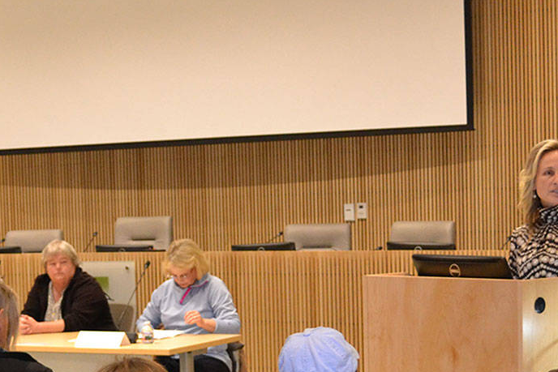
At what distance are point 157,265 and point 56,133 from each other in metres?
2.52

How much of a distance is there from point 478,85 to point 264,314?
247cm

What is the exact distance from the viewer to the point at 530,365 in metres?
3.45

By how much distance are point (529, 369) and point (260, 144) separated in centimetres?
596

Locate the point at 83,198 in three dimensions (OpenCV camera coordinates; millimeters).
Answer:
(-1785, 110, 10004)

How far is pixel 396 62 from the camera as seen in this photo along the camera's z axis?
8.23 metres

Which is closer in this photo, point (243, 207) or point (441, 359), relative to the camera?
point (441, 359)

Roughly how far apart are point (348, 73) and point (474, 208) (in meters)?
1.44

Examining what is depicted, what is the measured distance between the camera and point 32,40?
9.73m

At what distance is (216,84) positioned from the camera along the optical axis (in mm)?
8985

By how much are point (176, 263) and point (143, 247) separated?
1.71 m

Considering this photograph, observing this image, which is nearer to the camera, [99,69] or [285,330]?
[285,330]

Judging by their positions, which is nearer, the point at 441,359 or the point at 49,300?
the point at 441,359

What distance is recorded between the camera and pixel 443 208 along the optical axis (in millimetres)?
8520

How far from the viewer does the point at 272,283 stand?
7479 millimetres

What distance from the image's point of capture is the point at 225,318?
6353 mm

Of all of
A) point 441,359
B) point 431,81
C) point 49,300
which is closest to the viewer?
point 441,359

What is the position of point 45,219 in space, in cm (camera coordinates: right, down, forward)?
(-216, 31, 1014)

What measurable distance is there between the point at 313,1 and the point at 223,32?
33.2 inches

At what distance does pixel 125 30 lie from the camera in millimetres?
9347

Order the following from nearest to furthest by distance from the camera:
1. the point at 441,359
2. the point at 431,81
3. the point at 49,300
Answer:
the point at 441,359 < the point at 49,300 < the point at 431,81

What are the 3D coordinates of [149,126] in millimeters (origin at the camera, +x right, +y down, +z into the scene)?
(-1104, -507, 9332)

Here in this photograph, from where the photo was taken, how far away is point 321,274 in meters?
7.30
